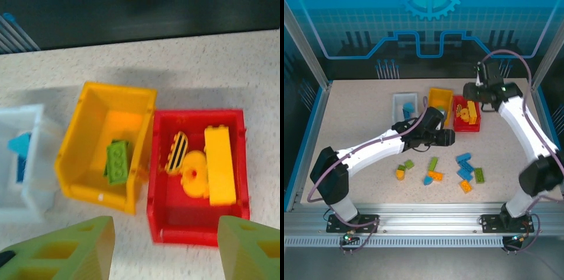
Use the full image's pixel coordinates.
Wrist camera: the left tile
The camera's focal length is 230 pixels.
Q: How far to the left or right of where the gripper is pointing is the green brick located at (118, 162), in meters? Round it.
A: Left 0.07 meters.
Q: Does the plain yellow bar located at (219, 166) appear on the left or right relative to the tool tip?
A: Right.
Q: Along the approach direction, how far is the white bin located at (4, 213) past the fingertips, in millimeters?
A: 195 millimeters.
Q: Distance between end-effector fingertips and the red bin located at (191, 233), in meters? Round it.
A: 0.22 meters.
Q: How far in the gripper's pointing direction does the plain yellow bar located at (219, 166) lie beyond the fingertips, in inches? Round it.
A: 7 inches.
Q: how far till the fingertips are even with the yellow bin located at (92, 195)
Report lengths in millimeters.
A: 199 millimeters.
